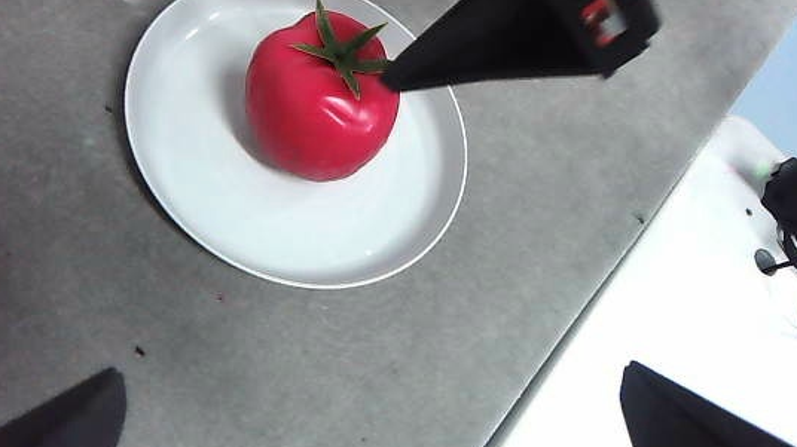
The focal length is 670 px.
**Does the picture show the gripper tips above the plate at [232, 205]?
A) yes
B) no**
B) no

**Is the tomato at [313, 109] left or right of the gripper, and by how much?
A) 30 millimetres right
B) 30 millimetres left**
B) 30 millimetres left

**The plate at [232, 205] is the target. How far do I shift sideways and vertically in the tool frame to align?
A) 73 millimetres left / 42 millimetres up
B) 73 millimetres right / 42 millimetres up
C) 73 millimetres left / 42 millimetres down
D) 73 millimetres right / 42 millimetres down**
C) 73 millimetres left / 42 millimetres down

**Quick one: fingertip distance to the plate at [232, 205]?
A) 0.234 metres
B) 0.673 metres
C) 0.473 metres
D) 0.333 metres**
A) 0.234 metres

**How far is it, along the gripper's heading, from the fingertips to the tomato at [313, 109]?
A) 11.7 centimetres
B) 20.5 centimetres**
B) 20.5 centimetres

